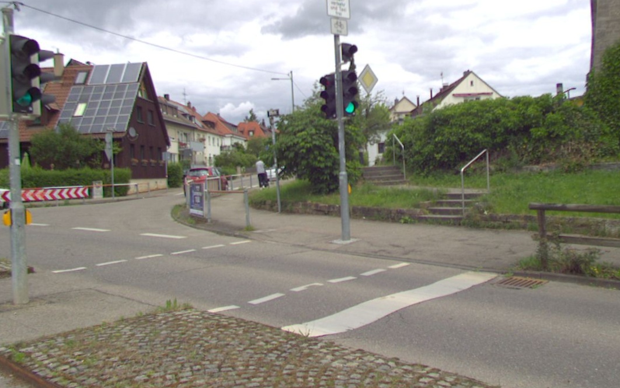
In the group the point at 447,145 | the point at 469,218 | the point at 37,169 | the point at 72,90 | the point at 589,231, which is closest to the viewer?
the point at 589,231

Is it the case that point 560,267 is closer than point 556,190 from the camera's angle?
Yes

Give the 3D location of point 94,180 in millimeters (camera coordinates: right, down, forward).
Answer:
(-13339, -810, 36956)

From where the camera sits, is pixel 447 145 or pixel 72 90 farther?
pixel 72 90

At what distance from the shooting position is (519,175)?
14.8m

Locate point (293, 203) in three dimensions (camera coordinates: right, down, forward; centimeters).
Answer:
(-45, 26, 1650)

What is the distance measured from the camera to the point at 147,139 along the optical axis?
44320mm

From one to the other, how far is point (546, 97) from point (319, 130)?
6.16 m

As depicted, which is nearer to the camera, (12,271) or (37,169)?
(12,271)

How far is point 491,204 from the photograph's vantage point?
12215mm

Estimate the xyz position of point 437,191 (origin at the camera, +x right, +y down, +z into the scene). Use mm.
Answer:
(2993, -46, 13496)

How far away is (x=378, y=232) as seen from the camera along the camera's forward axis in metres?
12.5

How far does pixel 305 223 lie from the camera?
1480 centimetres

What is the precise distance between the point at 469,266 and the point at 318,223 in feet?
21.1

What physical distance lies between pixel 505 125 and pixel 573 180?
244 centimetres

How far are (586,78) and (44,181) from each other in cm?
3059

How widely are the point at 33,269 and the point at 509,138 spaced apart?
11501 millimetres

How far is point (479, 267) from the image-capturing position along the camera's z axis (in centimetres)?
853

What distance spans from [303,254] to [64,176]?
2932cm

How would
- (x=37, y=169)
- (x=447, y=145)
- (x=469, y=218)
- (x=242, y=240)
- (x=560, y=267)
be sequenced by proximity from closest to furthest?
(x=560, y=267) → (x=469, y=218) → (x=242, y=240) → (x=447, y=145) → (x=37, y=169)

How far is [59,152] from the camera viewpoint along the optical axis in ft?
118

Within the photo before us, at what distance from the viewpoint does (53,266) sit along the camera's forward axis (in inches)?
407

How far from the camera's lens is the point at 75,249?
40.8 ft
